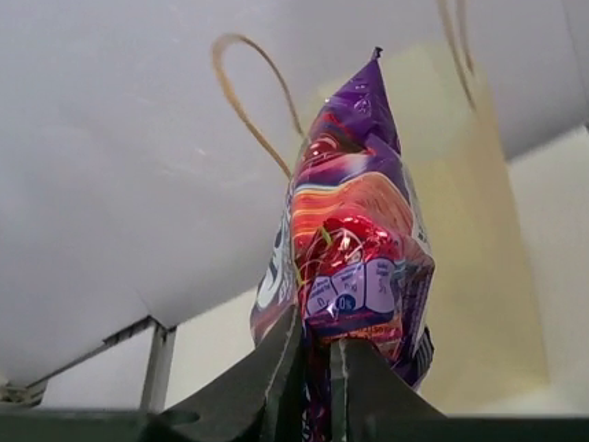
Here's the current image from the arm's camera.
Looking at point column 299, row 228 and point column 195, row 330, the one further back is point column 195, row 330.
A straight line from point column 170, row 45 to point column 268, row 192 would be 23.2 cm long.
The actual distance between point column 177, row 165 and point column 299, row 228 is close to 64.5 cm.
From the lens, point column 268, row 192 is about 78.6 cm away.
